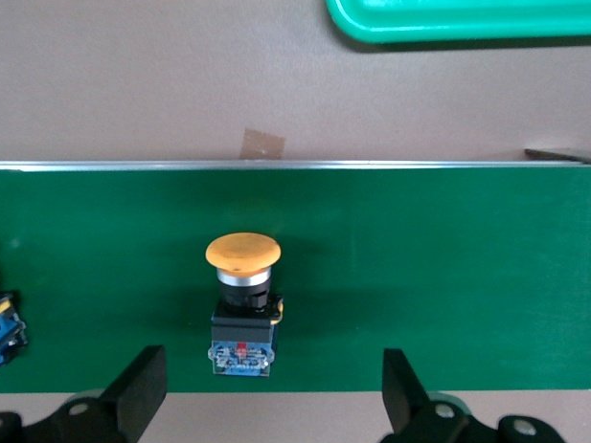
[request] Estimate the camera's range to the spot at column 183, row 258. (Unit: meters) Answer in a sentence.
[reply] The depth of the spot at column 183, row 258 is 0.213 m.
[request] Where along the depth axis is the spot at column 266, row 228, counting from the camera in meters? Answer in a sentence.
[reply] Seen from the camera, the spot at column 266, row 228 lies at a depth of 0.208 m.
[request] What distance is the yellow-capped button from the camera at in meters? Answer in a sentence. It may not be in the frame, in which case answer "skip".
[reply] The yellow-capped button lies at roughly 0.195 m from the camera.
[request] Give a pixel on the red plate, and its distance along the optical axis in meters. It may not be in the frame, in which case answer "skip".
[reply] skip
